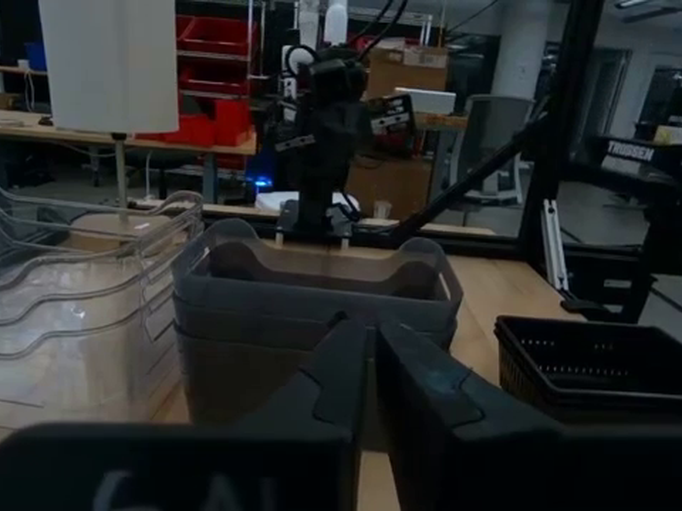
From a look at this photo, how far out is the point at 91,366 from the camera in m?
0.34

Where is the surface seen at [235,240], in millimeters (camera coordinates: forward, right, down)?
(420, -97, -14)

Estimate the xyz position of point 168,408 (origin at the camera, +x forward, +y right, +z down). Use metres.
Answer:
(0.360, -0.137, 0.121)

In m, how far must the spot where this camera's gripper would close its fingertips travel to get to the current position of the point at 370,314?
0.19

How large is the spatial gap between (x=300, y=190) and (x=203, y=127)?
6.398 feet

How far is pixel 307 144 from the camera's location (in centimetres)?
59.1

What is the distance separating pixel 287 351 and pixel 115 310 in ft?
0.41

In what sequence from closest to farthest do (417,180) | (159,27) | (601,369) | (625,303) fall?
(601,369) → (159,27) → (625,303) → (417,180)

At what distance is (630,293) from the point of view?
2.658 ft

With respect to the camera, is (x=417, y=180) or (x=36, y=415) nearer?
(x=36, y=415)

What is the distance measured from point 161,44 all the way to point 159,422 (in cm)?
50.8

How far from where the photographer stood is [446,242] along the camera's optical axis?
835 millimetres

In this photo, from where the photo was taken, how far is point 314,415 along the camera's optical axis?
6.0 cm

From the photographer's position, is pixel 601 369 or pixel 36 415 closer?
pixel 36 415

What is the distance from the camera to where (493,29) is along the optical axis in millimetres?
4361

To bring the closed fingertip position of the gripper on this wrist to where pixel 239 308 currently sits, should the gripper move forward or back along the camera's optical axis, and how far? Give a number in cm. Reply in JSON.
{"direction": "forward", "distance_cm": 19.3}

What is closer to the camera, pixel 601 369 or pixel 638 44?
pixel 601 369

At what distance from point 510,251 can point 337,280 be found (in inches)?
19.49

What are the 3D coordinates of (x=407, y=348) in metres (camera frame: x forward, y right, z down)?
(0.086, 0.012, 0.017)

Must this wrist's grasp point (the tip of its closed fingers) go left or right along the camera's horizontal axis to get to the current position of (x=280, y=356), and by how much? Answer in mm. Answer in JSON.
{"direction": "left", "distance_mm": 50}

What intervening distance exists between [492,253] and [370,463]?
1.906 ft

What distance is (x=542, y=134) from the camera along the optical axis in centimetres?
74.9

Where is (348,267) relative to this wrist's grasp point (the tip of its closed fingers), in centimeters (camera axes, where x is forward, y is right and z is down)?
(33.3, -0.1, -0.9)

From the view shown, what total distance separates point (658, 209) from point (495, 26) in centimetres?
425.2

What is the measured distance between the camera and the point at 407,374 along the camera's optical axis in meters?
0.08

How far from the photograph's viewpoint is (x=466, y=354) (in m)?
0.50

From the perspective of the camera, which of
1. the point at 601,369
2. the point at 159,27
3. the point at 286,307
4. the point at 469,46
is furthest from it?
the point at 469,46
